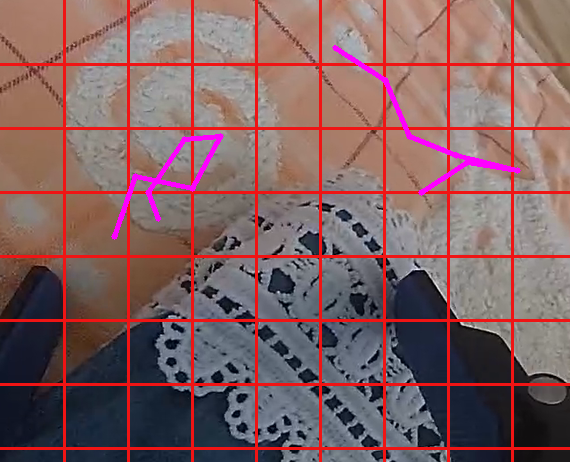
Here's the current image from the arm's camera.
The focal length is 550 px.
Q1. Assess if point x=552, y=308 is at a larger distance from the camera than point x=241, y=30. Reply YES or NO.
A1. YES

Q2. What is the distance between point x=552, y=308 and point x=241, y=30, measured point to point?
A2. 157 millimetres

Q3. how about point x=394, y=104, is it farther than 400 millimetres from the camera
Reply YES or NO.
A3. NO

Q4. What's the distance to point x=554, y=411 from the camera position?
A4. 73 millimetres

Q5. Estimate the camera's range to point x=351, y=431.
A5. 109 millimetres

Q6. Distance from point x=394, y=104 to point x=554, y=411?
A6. 136 millimetres

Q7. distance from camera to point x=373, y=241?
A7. 121 millimetres

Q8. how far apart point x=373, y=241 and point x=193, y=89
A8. 64 millimetres

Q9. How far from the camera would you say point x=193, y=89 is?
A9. 143 millimetres

